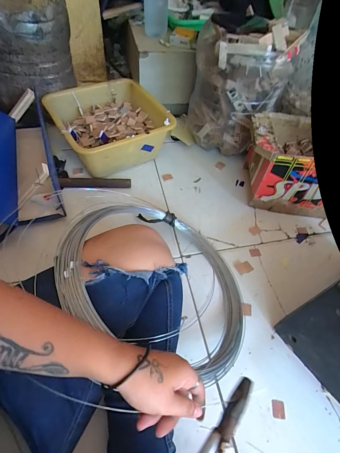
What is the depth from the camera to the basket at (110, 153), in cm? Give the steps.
Opposite edges: (42, 98), (175, 125)
True size across the view ≈ 37.4 cm
Size in pixels = √((175 − 42)² + (125 − 98)²) = 136 px
Focal length ≈ 260 px
Depth = focal length × true size / size in pixels = 260 × 37.4 / 136 = 71.5 cm
